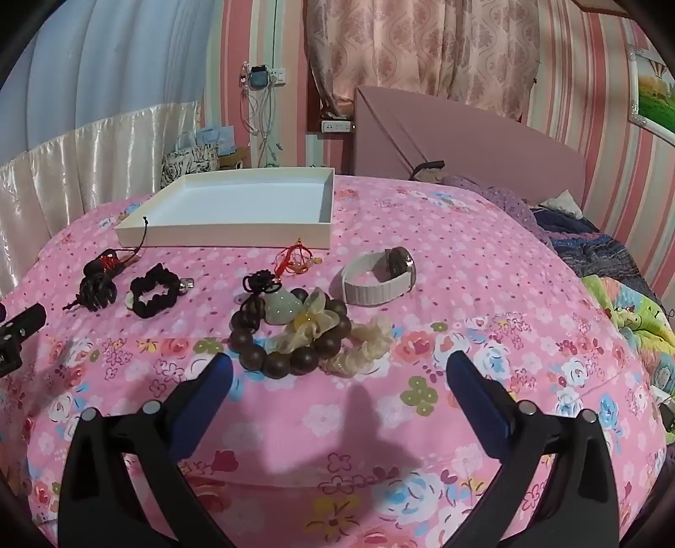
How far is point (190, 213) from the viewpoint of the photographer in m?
0.380

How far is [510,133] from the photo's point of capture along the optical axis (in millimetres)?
1160

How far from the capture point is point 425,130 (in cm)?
111.9

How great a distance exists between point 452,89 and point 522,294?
1.395 m

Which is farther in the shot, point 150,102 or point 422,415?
point 150,102

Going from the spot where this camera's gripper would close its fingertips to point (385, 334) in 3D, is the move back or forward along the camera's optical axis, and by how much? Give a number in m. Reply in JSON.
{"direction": "forward", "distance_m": 0.038}

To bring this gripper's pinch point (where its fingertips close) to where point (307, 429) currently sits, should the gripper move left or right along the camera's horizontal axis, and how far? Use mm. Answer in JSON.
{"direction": "left", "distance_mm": 20}

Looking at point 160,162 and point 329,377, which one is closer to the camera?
point 329,377

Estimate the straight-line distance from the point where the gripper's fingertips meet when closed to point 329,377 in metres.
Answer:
0.058

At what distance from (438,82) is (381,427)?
1.530m

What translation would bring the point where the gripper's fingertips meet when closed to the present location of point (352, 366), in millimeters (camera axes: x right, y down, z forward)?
(9, 23, 37)

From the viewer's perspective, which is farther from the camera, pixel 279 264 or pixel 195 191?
pixel 195 191

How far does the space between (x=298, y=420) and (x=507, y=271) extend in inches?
11.66

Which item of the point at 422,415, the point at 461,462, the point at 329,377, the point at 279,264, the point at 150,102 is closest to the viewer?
the point at 461,462

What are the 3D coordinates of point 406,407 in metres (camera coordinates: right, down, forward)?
(0.046, 0.088, 0.155)

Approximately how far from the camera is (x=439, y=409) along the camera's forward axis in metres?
0.152

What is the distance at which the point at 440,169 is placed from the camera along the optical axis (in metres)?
1.196

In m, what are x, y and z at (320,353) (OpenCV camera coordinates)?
(-0.012, 0.052, 0.172)

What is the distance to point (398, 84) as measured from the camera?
3.443 feet

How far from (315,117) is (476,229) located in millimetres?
1108

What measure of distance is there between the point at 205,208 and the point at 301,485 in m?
0.427

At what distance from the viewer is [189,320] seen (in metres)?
0.208

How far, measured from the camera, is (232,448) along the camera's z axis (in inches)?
4.89

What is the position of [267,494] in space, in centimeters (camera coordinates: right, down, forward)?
(-4.0, 12.3, 10.4)

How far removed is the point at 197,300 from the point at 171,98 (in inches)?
37.01

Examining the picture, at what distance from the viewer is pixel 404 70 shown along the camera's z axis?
98.5 centimetres

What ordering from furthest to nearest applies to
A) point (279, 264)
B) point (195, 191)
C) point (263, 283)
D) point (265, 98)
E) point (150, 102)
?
point (265, 98)
point (150, 102)
point (195, 191)
point (279, 264)
point (263, 283)
